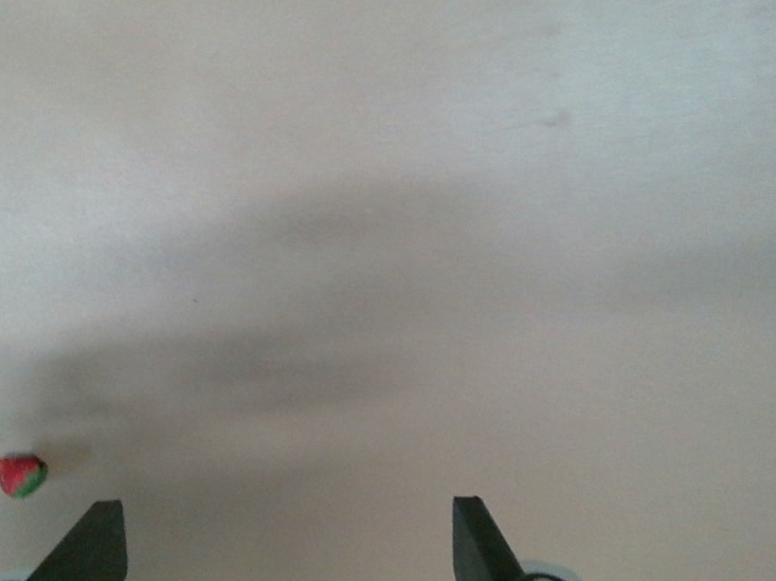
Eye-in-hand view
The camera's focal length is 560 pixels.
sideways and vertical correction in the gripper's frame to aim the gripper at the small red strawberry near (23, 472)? 8.8 inches to the left / 4.1 inches down
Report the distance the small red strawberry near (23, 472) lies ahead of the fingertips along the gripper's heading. 10.2 inches
